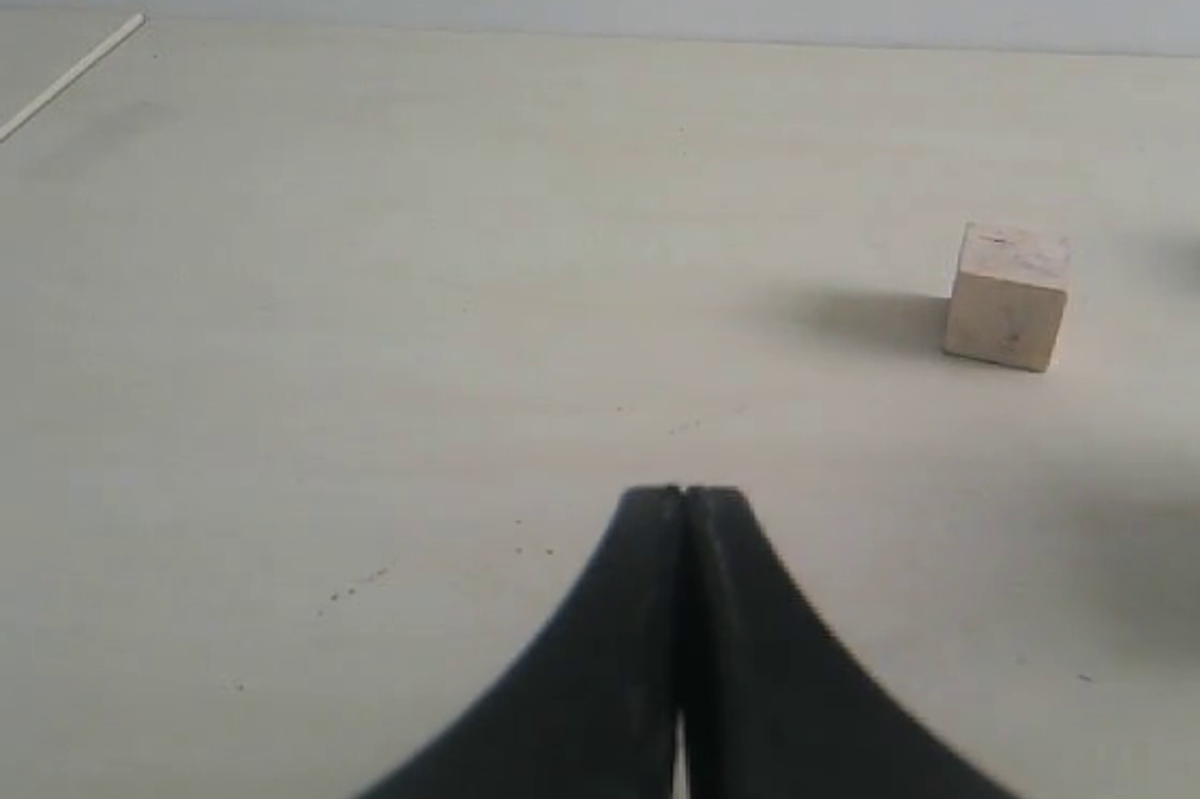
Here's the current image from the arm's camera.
[request] What's the grasp width for the small cube @ [1008, 309]?
[reply] I'd say 39 mm.
[request] Quick one: depth of the small cube @ [1008, 309]?
[reply] Around 398 mm.
